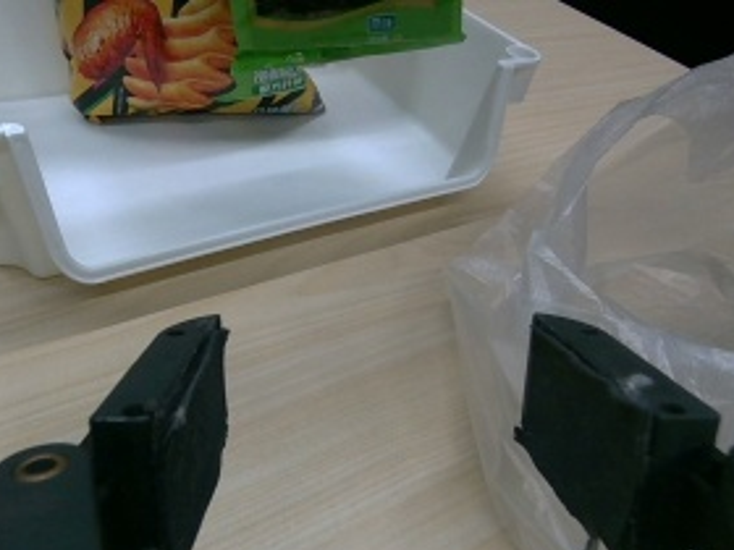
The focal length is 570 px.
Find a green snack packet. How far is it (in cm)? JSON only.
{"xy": [300, 32], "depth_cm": 25.2}
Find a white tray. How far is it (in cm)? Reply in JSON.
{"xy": [95, 202], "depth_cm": 29.2}
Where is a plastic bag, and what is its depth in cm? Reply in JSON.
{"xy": [693, 237], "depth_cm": 32.1}
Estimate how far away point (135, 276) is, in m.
0.262
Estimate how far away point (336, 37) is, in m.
0.255
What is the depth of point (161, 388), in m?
0.074
